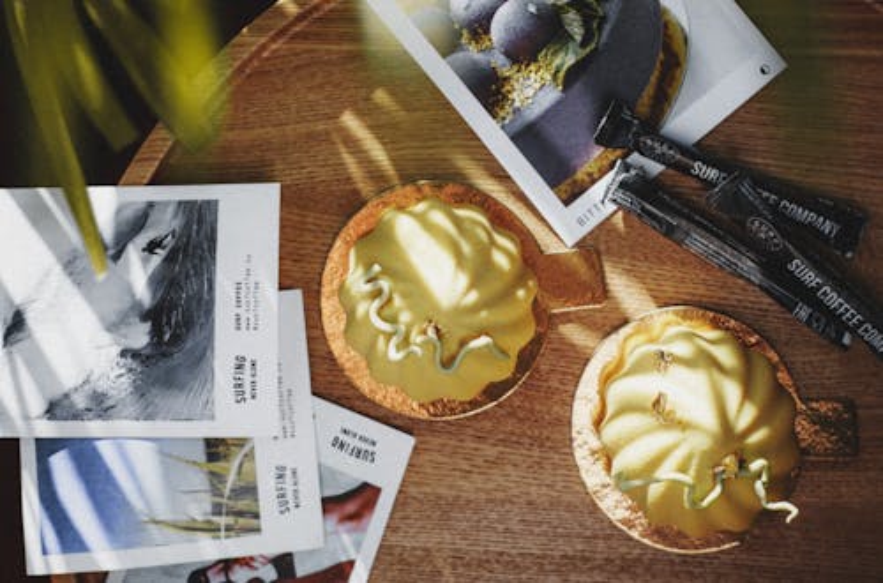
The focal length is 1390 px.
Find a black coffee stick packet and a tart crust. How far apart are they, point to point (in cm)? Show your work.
Black coffee stick packet: at (716, 172), depth ≈ 54.2 cm
Tart crust: at (601, 458), depth ≈ 54.3 cm
Gap across the image ≈ 12.0 cm
Depth gap = 54.3 − 54.2 = 0.1 cm
Straight-line distance = √(gap across the image² + depth gap²) = √(12.0² + 0.1²) = 12.0 cm
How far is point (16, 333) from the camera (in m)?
0.55
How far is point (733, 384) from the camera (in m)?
0.51
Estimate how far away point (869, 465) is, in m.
0.55
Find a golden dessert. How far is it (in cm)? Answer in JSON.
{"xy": [687, 430], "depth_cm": 50.4}
